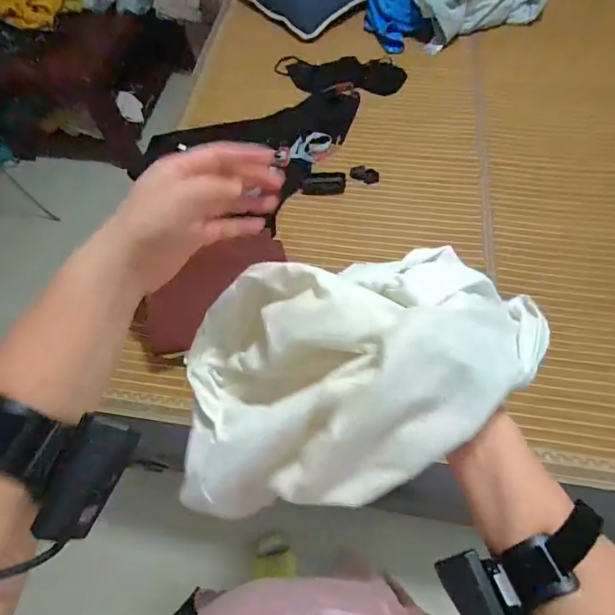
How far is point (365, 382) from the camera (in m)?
0.292
